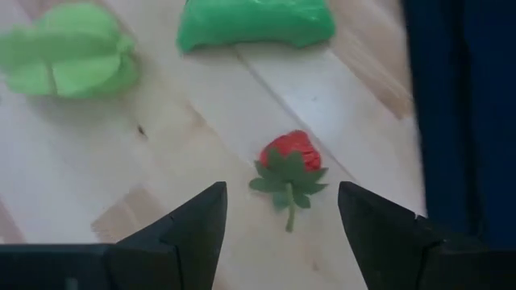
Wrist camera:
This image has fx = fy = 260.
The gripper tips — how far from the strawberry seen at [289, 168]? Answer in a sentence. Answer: I estimate 0.7 in.
